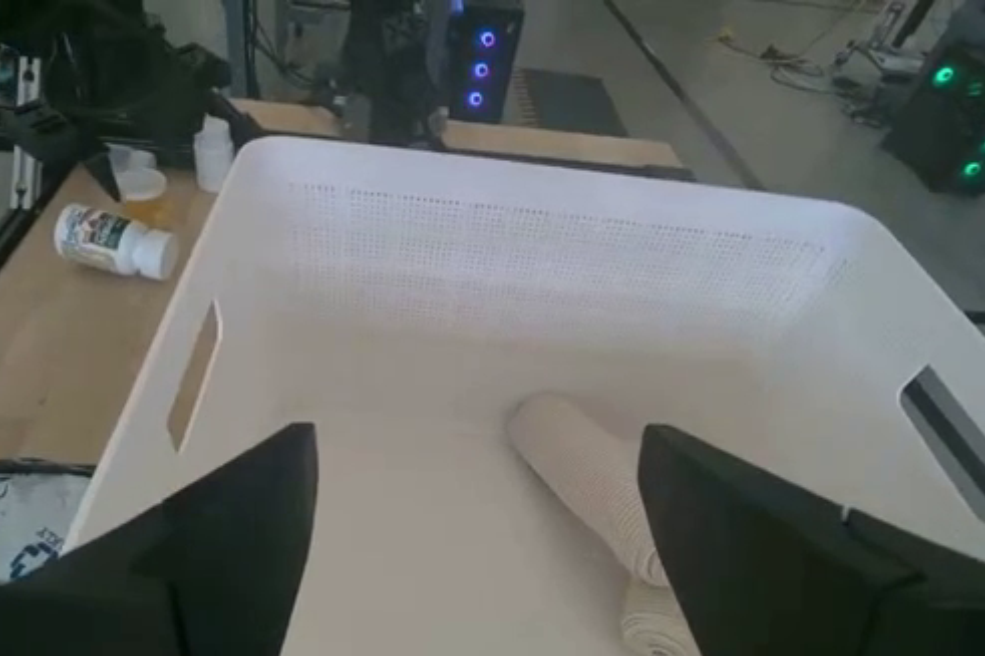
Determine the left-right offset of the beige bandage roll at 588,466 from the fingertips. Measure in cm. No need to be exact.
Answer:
Right 11 centimeters.
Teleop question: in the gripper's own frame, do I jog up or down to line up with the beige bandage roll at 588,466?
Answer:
Down.
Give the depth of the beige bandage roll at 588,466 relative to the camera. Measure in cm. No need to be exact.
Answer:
About 46 centimeters.
